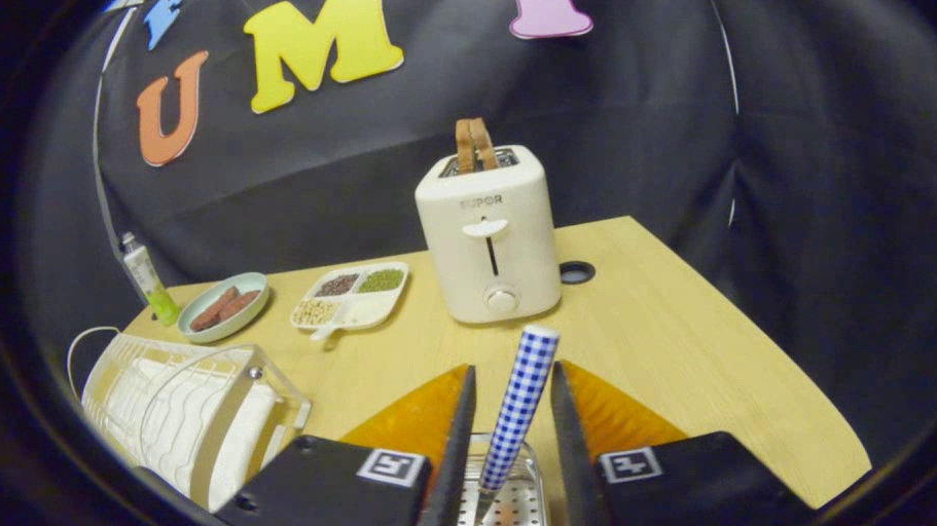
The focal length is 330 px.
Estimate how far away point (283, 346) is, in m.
0.320
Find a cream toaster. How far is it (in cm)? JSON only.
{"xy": [485, 208], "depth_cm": 27.0}
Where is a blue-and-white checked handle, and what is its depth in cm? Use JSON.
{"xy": [540, 339], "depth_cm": 10.1}
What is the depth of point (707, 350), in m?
0.238
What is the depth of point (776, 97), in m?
0.437
